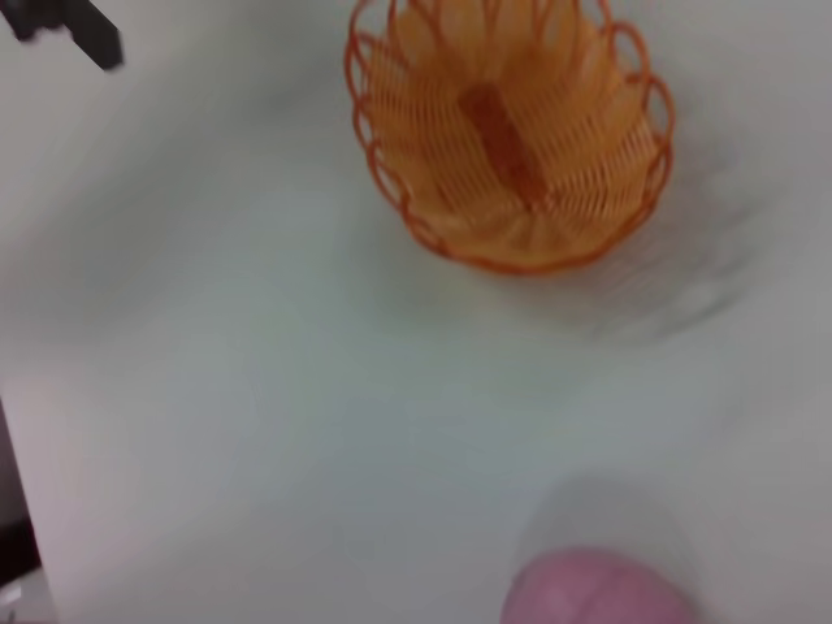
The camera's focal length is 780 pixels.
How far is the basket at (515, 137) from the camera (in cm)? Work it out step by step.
Actual size ≈ 15.2 cm
Edges: (358, 137), (671, 137)
Size in pixels = 671 − 358 = 313 px
Distance = focal length × actual size ÷ size in pixels = 780 × 15.2 ÷ 313 = 37.9 cm
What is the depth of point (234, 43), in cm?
44.2
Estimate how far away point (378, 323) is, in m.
0.35
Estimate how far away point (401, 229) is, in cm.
36.8
